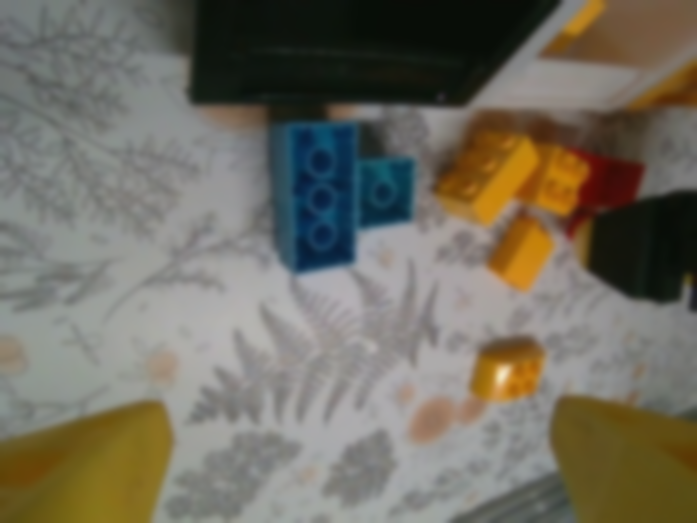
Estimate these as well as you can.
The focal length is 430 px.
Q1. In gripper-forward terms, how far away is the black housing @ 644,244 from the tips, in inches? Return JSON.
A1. {"estimate_in": 5.9}

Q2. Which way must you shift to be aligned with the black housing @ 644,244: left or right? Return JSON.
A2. {"estimate": "right"}

